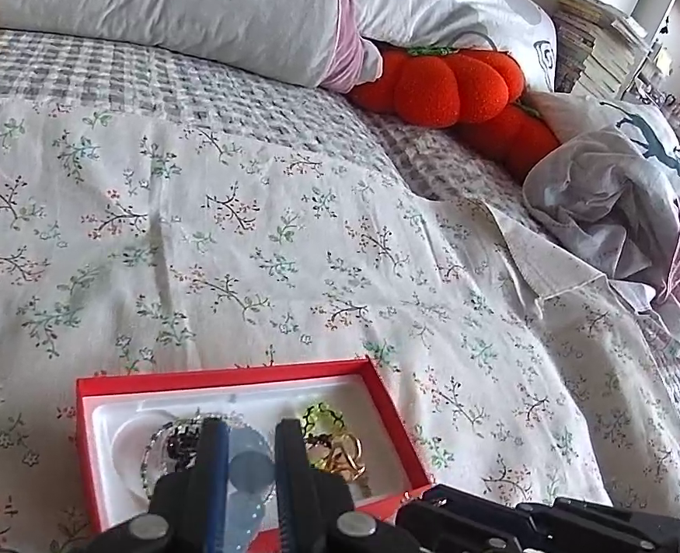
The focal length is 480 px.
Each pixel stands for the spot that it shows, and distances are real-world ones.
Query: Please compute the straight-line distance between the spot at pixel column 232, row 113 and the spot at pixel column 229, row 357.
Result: 33.8 centimetres
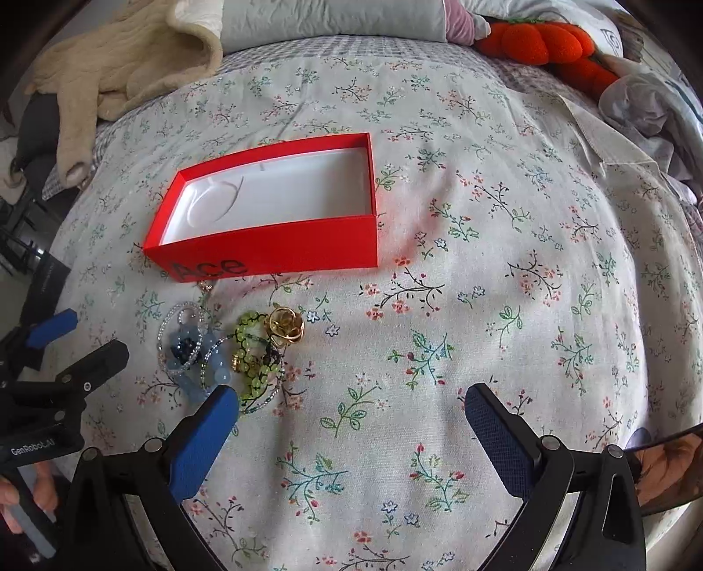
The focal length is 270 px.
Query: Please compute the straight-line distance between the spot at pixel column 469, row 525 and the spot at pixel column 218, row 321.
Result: 23.5 centimetres
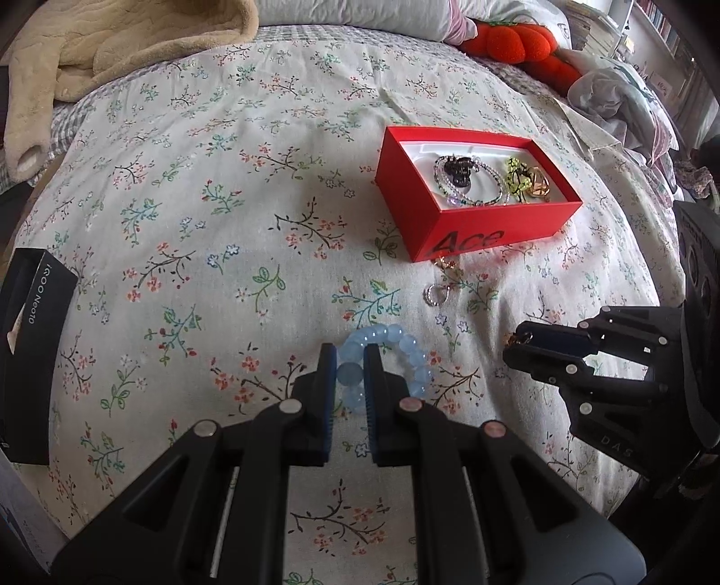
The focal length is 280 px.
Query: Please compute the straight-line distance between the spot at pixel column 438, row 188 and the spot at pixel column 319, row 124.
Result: 16.0 centimetres
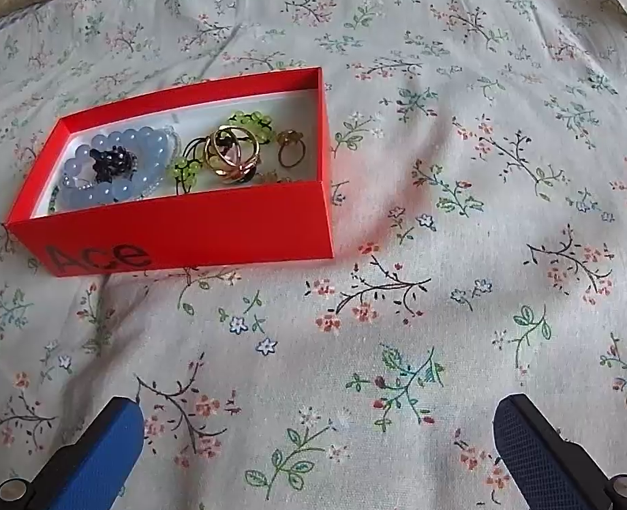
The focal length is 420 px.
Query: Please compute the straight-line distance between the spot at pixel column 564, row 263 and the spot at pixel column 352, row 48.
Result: 26.3 centimetres
